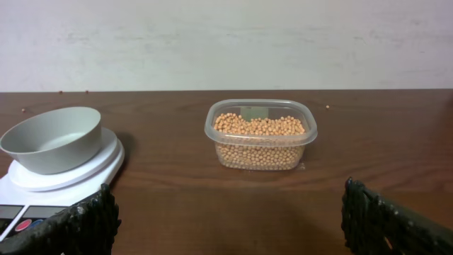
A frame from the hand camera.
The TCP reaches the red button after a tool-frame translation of 0.233 meters to the left, 0.141 meters down and 0.119 meters forward.
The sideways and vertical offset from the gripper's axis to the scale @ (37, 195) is 0.244 meters to the left and 0.133 meters down.
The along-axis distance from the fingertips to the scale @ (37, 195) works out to 0.158 meters.
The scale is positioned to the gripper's left.
